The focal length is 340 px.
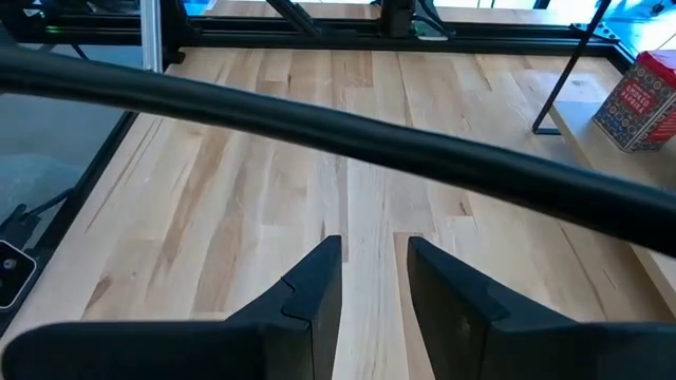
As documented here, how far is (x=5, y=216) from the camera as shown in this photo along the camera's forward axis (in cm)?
29.0

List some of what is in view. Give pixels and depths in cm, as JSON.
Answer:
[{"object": "bare wooden tabletop", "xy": [244, 190], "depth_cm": 36.2}]

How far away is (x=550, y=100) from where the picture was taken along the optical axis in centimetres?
40.8

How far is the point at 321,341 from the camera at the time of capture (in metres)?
0.067

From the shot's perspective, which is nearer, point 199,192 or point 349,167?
point 199,192

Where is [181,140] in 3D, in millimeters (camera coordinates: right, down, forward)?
(-194, -63, 407)

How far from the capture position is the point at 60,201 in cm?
33.8

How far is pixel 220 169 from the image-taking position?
14.96 inches

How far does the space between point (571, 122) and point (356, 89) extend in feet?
0.893

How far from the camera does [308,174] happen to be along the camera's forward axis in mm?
381

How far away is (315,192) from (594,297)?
0.274 meters

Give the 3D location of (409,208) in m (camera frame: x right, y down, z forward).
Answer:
(0.069, 0.016, 0.354)

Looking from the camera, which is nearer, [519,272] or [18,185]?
[519,272]

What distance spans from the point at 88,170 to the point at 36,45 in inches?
14.21

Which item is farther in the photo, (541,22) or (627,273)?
(541,22)

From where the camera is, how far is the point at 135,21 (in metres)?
0.553

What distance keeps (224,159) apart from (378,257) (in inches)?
8.18

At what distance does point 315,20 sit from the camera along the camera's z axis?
56.2cm
